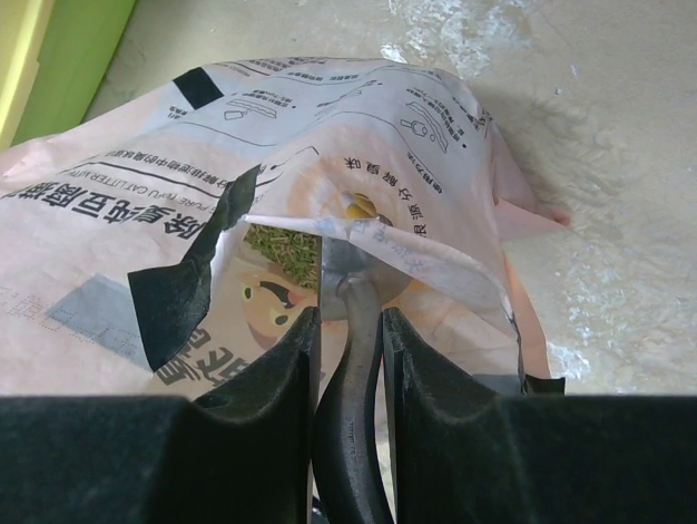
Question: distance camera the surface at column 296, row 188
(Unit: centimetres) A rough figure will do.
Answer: 14

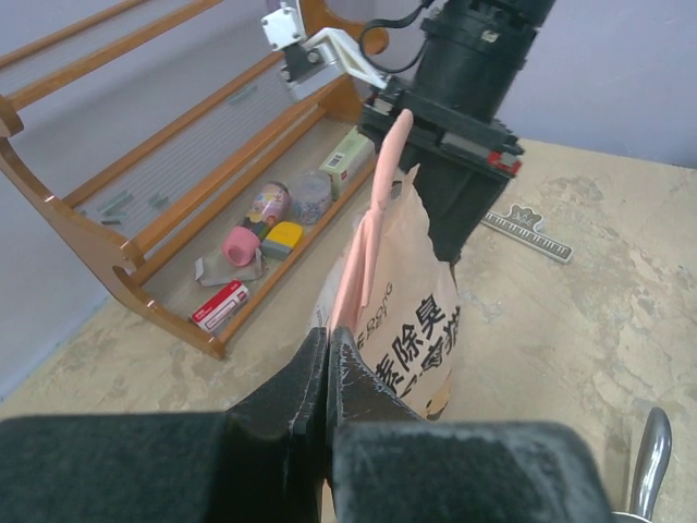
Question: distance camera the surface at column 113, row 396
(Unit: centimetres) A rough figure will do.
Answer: 46

